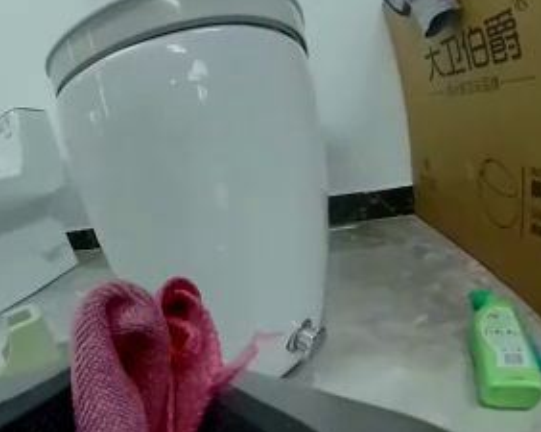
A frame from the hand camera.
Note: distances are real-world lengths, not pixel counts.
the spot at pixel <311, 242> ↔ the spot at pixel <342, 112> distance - 0.684 m
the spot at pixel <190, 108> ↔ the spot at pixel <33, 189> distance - 0.771 m
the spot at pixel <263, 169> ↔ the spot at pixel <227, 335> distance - 0.181 m
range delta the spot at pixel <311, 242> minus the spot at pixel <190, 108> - 0.132 m
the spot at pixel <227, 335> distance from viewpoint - 0.311 m
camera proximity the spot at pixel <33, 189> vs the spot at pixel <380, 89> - the spot at pixel <33, 189>
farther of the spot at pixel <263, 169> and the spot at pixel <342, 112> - the spot at pixel <342, 112>
